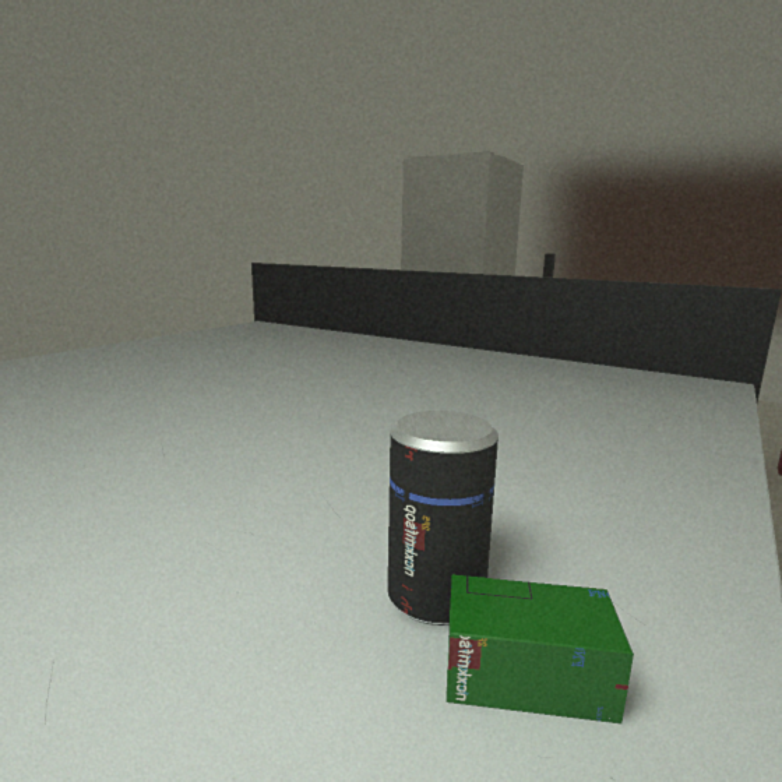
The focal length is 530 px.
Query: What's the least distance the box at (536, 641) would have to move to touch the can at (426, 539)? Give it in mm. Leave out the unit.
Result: 6
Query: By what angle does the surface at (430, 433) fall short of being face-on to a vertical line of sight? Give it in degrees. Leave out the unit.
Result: 1
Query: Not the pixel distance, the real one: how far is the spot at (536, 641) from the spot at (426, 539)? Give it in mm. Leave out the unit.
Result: 81
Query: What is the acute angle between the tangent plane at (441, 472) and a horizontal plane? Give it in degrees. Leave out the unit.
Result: 90
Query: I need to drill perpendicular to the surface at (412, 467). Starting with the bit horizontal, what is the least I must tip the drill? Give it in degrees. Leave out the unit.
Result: 0
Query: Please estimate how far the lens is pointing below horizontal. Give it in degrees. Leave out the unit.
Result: 16
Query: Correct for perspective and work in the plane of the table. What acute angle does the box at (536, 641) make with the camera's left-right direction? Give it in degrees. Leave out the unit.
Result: 8
